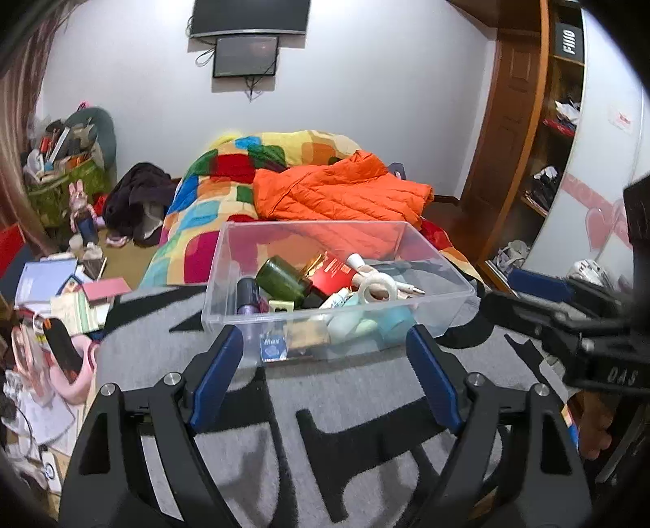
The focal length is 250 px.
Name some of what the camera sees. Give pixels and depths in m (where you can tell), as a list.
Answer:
- white tape roll (378, 286): 0.269 m
- red box (334, 272): 0.298 m
- wooden shelf (540, 142)
- orange puffer jacket (341, 191): 0.625 m
- clear plastic bin (226, 259)
- teal round container (396, 319): 0.213 m

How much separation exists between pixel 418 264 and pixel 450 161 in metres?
2.24

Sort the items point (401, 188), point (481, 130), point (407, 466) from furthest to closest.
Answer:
point (481, 130)
point (401, 188)
point (407, 466)

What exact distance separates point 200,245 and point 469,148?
2.50 metres

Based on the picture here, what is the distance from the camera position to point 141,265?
0.66 metres

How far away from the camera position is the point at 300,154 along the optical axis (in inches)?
33.76

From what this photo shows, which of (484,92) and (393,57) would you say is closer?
(393,57)

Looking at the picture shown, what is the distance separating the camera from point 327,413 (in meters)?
0.18

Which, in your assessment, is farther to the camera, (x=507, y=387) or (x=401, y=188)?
(x=401, y=188)

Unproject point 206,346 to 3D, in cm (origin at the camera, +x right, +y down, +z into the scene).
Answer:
(-11.8, 8.2, 21.6)

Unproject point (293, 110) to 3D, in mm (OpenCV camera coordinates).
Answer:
(-218, -1027, 1450)

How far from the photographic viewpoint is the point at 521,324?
0.10 m

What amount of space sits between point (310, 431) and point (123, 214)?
94.2 centimetres

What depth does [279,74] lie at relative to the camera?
125.7 cm

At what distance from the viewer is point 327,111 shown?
151.9cm

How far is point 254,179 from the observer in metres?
0.71

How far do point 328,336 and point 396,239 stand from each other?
0.21 meters

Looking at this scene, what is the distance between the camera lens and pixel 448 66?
1.39m
